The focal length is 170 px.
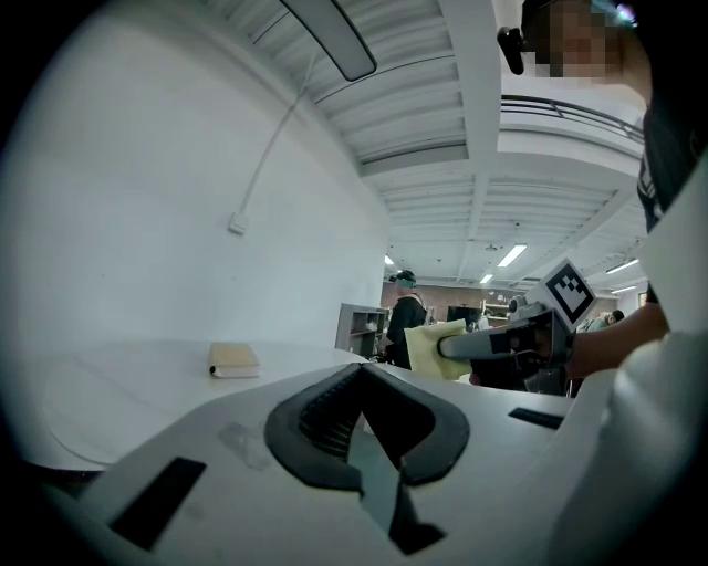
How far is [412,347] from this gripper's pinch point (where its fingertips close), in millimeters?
103

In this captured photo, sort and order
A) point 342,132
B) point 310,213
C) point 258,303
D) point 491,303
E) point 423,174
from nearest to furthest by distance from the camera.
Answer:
1. point 258,303
2. point 310,213
3. point 342,132
4. point 423,174
5. point 491,303

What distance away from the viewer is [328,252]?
129.8 cm

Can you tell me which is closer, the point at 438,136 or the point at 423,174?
the point at 438,136

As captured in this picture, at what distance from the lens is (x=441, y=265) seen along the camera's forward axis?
4.027 metres

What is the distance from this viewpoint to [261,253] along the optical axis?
829mm

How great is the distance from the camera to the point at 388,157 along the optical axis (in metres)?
1.477

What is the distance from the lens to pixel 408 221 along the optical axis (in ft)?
8.627

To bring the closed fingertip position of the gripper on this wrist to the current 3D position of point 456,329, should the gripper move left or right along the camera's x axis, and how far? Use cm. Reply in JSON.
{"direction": "right", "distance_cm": 11.0}

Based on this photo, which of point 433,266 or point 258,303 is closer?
point 258,303

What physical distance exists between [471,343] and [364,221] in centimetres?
178.6

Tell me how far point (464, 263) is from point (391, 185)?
269.7 cm

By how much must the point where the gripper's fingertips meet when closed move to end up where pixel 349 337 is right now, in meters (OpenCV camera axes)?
(-0.070, 0.422, 1.301)

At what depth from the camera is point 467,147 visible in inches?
40.12

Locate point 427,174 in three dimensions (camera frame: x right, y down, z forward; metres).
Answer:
(0.797, -1.222, 1.592)

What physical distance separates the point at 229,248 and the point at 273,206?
0.354m

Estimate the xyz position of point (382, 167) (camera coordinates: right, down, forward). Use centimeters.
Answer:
(26.6, -118.6, 150.1)

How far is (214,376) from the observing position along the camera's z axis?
1.209 ft

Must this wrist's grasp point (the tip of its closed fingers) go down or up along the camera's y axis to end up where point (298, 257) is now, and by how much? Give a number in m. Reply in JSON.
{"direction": "up", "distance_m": 0.224}

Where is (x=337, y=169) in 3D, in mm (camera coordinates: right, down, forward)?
(-161, -1006, 1308)

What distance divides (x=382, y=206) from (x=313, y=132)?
1349 millimetres

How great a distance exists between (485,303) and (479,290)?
1.193 feet

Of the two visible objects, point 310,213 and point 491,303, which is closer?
point 310,213

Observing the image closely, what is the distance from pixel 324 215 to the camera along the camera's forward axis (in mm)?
1227

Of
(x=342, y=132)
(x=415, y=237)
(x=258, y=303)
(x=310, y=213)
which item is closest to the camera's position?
(x=258, y=303)

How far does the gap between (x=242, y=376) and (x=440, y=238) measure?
11.033 feet

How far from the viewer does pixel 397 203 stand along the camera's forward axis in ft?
7.392
